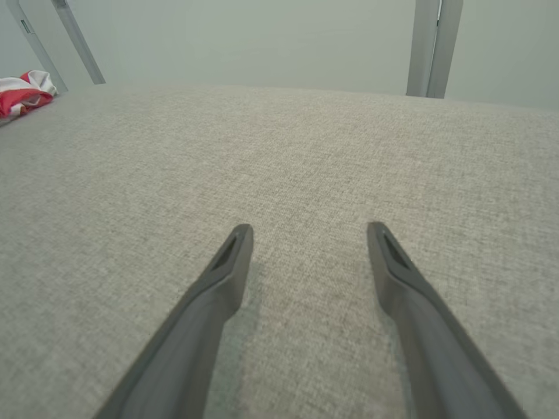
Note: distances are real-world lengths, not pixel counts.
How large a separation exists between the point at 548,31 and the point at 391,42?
23.4 centimetres

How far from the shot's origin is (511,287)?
9.1 cm

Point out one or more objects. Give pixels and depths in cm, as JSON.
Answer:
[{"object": "plain pale wall", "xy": [252, 40], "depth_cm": 64.4}]

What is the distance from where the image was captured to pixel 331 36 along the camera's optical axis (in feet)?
1.807

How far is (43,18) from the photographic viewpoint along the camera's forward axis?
32.90 inches

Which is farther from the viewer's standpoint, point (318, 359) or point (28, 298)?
point (28, 298)

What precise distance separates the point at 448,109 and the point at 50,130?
366mm

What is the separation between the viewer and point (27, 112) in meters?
0.386

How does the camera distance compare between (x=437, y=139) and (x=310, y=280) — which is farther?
(x=437, y=139)

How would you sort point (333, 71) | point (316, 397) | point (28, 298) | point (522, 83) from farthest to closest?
point (333, 71), point (522, 83), point (28, 298), point (316, 397)

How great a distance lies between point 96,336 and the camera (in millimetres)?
106

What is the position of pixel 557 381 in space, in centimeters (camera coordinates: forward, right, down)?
(6.9, 7.5, 4.6)

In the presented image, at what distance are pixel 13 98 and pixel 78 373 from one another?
16.57 inches

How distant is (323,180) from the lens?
15.3cm

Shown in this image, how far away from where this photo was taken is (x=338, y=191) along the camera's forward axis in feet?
0.469

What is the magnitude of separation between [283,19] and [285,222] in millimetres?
595

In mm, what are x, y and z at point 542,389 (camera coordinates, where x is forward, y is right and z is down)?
(69, 70, 48)

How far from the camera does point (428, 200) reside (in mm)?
128
